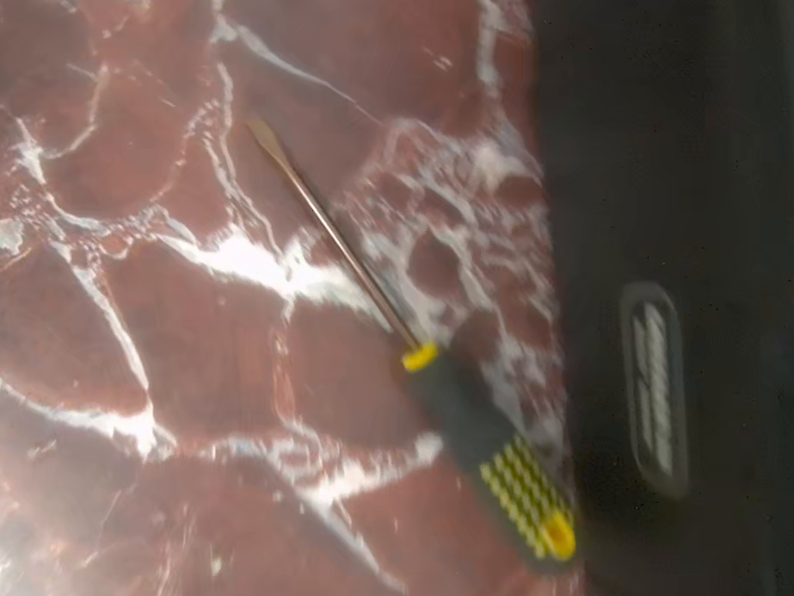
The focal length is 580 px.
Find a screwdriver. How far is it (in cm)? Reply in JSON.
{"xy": [528, 504], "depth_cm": 20.6}
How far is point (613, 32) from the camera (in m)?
0.174
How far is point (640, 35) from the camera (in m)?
0.163
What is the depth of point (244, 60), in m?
0.201
